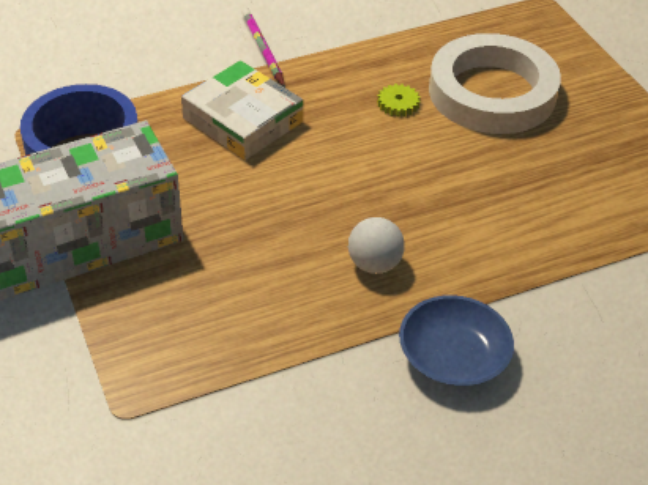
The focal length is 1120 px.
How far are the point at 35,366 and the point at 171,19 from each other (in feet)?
1.401

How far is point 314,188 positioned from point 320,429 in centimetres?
23.4

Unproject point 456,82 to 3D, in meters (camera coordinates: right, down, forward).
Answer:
(0.116, -0.141, 0.988)

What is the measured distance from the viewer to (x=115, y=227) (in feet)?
2.744

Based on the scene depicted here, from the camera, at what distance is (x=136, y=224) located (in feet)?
2.769

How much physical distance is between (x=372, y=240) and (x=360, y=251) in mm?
13

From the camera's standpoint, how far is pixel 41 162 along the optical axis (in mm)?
832

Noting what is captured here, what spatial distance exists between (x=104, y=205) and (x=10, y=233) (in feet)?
0.233

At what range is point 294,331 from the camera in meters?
0.823

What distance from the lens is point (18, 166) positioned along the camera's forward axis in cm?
82.9

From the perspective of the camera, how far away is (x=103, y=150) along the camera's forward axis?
33.20 inches

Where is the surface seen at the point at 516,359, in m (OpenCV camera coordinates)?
(0.137, 0.084, 0.814)

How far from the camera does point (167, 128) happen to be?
97.3cm

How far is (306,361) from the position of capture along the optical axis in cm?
80.5

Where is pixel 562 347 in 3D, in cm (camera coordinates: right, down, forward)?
(17.1, 7.5, 82.3)

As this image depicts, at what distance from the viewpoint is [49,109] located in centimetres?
92.7
